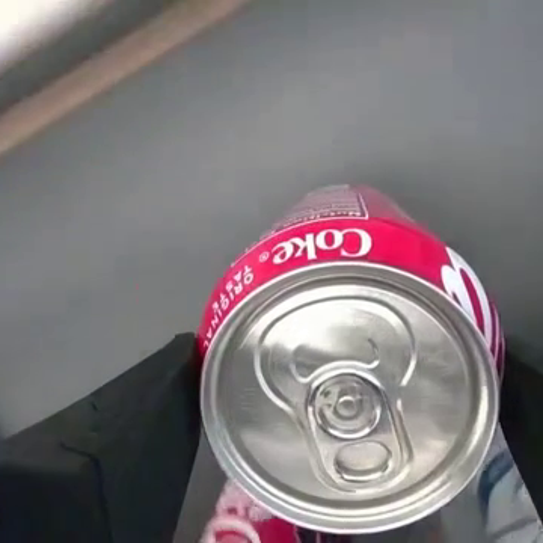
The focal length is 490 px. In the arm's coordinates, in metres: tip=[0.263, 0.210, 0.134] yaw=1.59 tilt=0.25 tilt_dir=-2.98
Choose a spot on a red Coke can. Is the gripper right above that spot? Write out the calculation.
Red Coke can: pixel (344, 395)
Going straight down, the gripper lands at: (357, 362)
Error right in the picture ≈ -0.003 m
Error up in the picture ≈ 0.000 m
Picture right, in the arm's axes = (cos(yaw), sin(yaw)) = (cos(1.59), sin(1.59)) = (-0.019, 1.000)
Picture up, in the arm's axes = (-sin(yaw), cos(yaw)) = (-1.000, -0.019)
Move = error right · picture right + error up · picture up = -0.003 · (-0.019, 1.000) + 0.000 · (-1.000, -0.019) = (0.000, -0.003) m
Goal = tip + move = (0.263, 0.210) + (0.000, -0.003) = (0.263, 0.207) m
Distance to move = √(0.000² + (-0.003)²) = 0.003 m
Lined up (within 0.02 m)? 0.003 < 0.02, so yes
